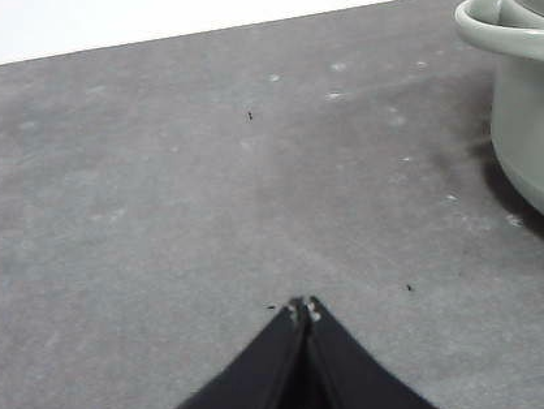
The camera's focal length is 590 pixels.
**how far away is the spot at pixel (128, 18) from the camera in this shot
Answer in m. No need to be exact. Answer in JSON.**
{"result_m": 0.73}

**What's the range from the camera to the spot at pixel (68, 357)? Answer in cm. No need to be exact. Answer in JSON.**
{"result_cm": 31}

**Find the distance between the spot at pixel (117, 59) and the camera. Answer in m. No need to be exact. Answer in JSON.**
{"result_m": 0.70}

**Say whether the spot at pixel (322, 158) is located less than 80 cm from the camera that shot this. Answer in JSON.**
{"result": true}

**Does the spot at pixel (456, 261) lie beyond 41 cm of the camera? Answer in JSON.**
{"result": false}

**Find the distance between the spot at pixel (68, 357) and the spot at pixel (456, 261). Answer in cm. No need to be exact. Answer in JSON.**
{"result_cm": 21}

